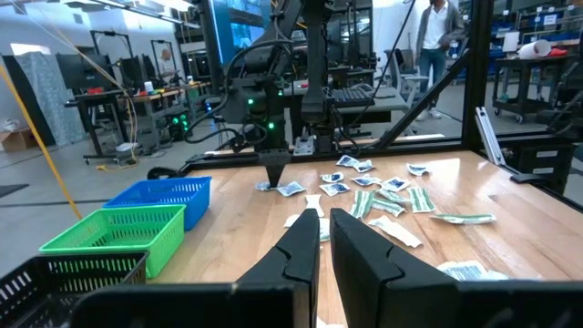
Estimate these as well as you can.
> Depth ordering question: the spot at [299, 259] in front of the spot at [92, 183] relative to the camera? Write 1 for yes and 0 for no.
1
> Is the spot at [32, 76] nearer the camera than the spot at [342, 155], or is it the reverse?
The spot at [342, 155].
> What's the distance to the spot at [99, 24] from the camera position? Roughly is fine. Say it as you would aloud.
Three hundred eighty-one centimetres.
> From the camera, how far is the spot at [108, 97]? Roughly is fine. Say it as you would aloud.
Three hundred forty-nine centimetres.
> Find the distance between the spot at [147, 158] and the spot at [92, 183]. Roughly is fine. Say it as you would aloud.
Seventy centimetres.
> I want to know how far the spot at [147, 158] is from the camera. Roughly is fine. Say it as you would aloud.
Three hundred forty-two centimetres.
